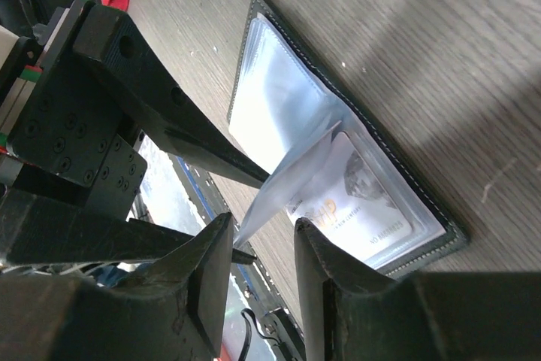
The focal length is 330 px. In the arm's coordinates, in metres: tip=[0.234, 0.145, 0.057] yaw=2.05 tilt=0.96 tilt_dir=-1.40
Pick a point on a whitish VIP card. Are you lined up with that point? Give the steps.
Whitish VIP card: at (344, 201)
Spot straight below the gripper: (328, 191)
Gap right in the image ≈ 0.012 m
Gap up in the image ≈ 0.001 m
Image right, in the arm's axes = (cos(yaw), sin(yaw)) = (cos(2.05), sin(2.05)) = (-0.461, 0.887)
Image up, in the arm's axes = (-sin(yaw), cos(yaw)) = (-0.887, -0.461)
Move = gap right · image right + gap up · image up = 0.012 · (-0.461, 0.887) + 0.001 · (-0.887, -0.461) = (-0.006, 0.010) m
Goal = tip + move = (0.234, 0.145) + (-0.006, 0.010) = (0.228, 0.155) m
Length of the move = √((-0.006)² + 0.010²) = 0.012 m
Lined up (within 0.02 m)? 0.012 < 0.02, so yes
